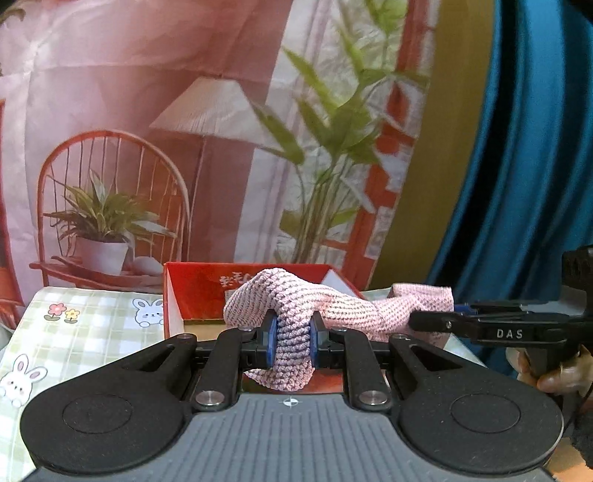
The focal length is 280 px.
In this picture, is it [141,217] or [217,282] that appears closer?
[217,282]

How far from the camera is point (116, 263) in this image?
565 millimetres

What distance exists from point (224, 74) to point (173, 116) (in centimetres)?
13.1

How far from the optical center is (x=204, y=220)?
1.935 ft

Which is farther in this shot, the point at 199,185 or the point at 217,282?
the point at 199,185

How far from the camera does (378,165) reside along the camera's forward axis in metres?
0.630

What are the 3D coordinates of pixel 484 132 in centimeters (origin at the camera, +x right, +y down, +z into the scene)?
(59.0, -35.8, 63.5)

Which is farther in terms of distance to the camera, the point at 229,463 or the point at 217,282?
the point at 217,282

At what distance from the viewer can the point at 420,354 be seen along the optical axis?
0.274 feet

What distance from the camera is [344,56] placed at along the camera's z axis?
49.1cm

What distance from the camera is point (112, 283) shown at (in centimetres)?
58.0

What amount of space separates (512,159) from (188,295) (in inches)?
29.84

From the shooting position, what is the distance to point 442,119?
2.077 feet

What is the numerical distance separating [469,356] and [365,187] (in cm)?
48.4

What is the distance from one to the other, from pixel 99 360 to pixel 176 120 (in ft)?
1.506

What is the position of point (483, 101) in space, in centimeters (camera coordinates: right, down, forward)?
(60.6, -46.8, 61.8)

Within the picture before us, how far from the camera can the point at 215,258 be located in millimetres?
642

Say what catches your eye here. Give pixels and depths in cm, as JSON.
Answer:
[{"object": "open red cardboard box", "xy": [200, 292], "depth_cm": 44.1}, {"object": "pink knitted cloth", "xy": [352, 311], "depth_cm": 17.2}, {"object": "blue curtain", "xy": [519, 185], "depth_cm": 45.7}, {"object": "green checked tablecloth", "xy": [92, 326], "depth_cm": 38.1}]
